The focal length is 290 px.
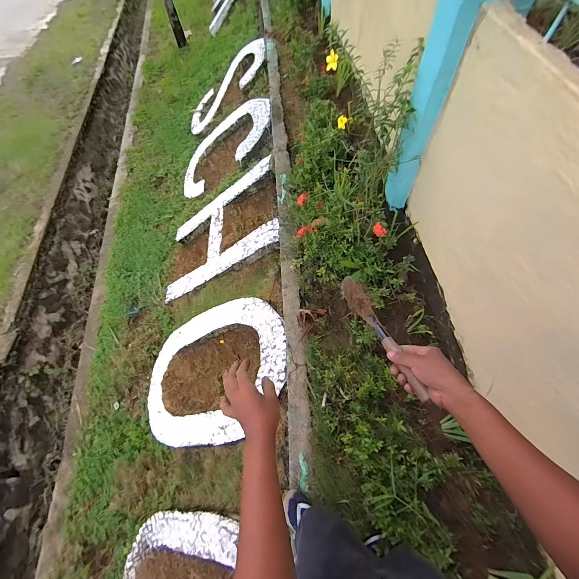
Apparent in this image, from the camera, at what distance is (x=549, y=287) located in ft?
2.403

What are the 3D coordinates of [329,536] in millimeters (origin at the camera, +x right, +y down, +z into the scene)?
(77, 473, 555)

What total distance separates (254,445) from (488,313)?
36.43 inches

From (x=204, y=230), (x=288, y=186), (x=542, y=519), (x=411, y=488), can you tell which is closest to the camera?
(x=542, y=519)

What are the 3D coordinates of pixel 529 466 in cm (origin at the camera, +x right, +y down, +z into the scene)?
(26.7, 19.6, 32.3)

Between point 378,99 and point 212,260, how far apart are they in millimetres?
1517

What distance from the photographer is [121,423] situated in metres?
2.375

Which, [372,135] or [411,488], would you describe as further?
[372,135]

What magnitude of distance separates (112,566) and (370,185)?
9.089ft

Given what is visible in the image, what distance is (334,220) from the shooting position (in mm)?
1402

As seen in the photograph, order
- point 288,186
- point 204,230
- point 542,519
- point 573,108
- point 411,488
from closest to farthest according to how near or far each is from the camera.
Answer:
1. point 542,519
2. point 573,108
3. point 411,488
4. point 288,186
5. point 204,230

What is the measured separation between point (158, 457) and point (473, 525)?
6.334 ft

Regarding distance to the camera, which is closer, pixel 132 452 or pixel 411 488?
pixel 411 488

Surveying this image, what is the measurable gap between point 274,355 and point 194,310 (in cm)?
107.5

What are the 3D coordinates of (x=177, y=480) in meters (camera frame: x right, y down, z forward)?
(-0.672, 1.151, 1.747)

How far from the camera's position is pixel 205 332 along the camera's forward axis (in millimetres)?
2000

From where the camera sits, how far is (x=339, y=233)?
55.37 inches

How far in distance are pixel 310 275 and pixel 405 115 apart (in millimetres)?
817

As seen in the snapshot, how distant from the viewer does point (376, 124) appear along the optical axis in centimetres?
131.8

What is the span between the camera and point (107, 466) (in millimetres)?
2187

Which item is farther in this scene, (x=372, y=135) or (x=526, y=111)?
(x=372, y=135)

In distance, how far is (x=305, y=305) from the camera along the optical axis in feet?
4.884

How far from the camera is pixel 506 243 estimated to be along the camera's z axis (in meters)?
0.861
